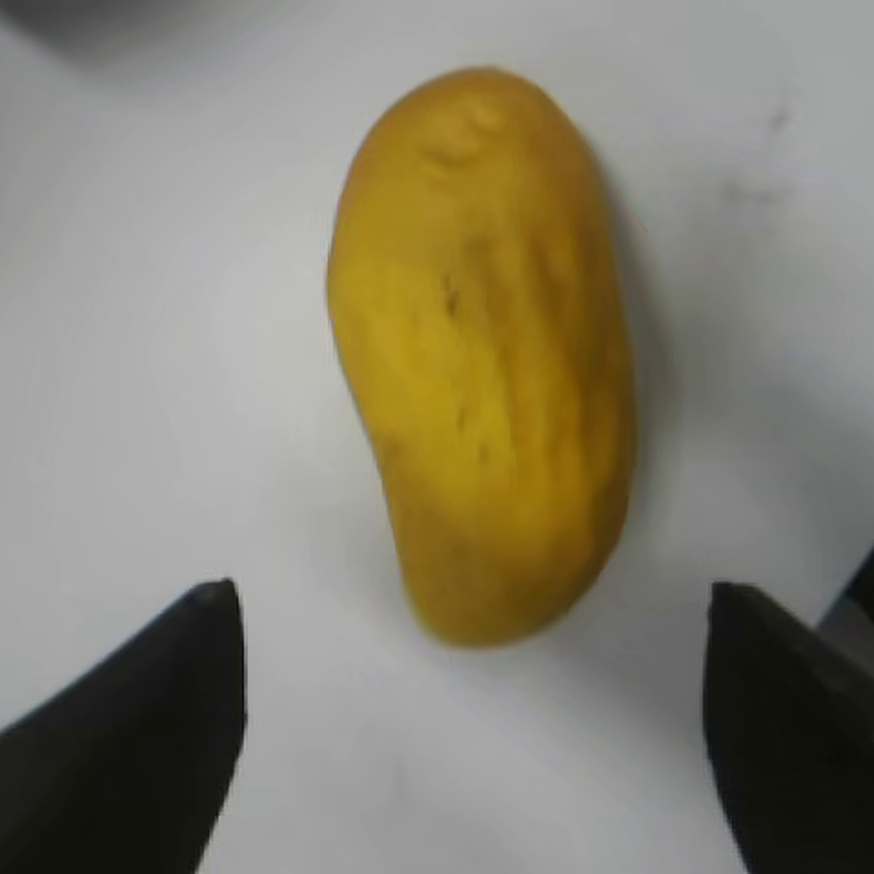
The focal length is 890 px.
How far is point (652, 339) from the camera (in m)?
0.208
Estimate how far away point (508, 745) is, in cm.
21.7
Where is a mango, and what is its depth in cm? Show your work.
Pixel: (487, 348)
Endpoints: (441, 77), (526, 637)
Apparent size = sqrt((526 - 441)^2 + (637 - 77)^2) = 566 px
True size ≈ 11.0 cm
Depth = focal length * true size / apparent size = 890 * 11.0 / 566 = 17.3 cm
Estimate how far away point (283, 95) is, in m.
0.209
